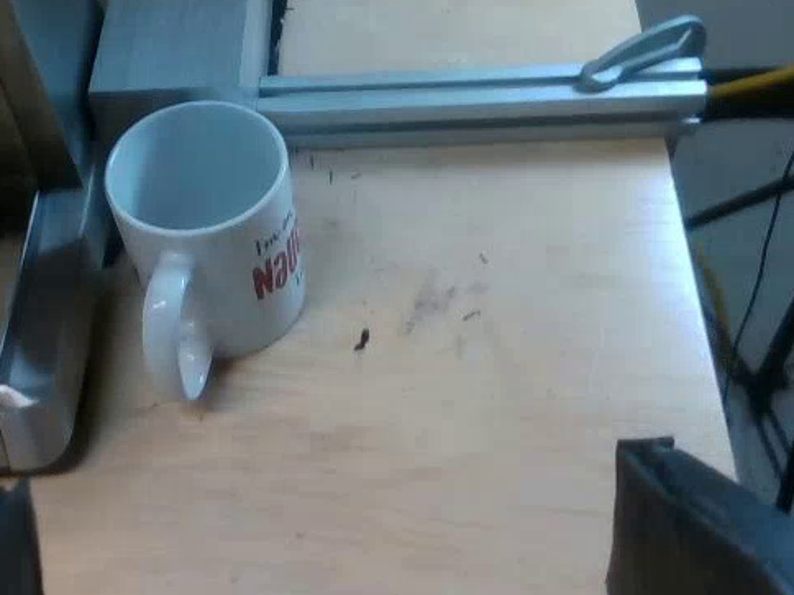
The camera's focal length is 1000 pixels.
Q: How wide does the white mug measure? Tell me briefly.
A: The white mug has a width of 3.0 inches.
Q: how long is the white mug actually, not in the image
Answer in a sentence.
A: The estimate for the length of the white mug is 4.9 inches.
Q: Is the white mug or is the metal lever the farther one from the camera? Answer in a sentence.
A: In this photo, of the white mug and the metal lever, the more distant one is the metal lever.
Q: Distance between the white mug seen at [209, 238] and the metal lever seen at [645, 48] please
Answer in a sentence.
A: Taking depth into account, the white mug and the metal lever are 10.8 inches apart.
